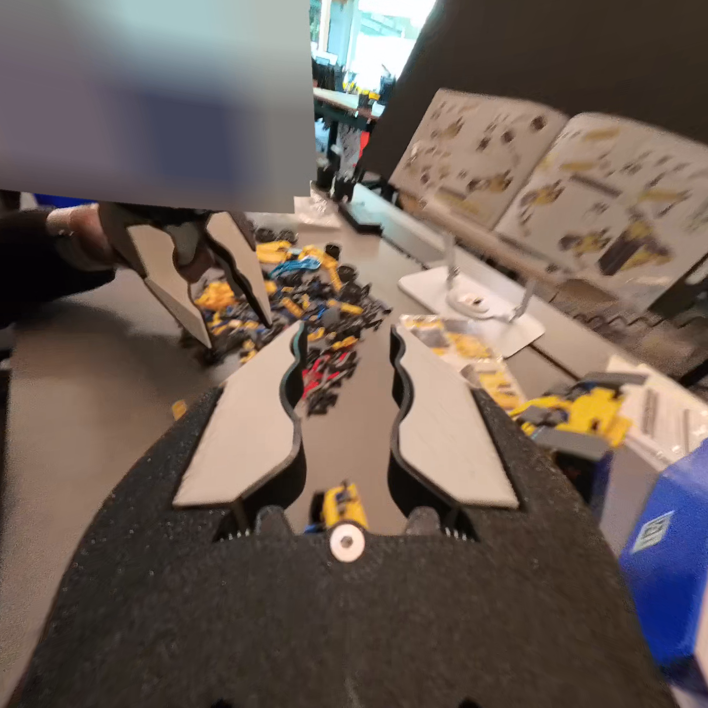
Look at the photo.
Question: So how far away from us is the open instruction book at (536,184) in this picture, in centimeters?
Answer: About 32.5 cm from the camera.

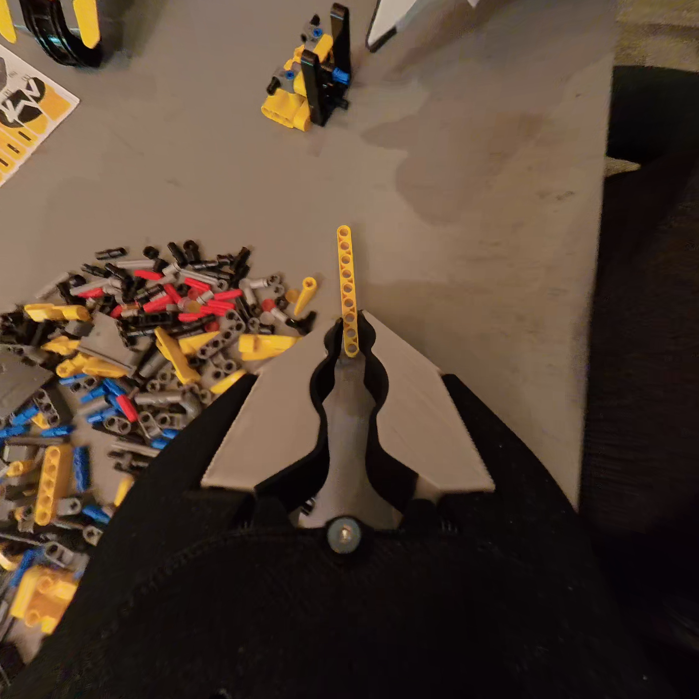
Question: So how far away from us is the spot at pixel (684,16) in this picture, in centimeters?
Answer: About 101.6 cm from the camera.

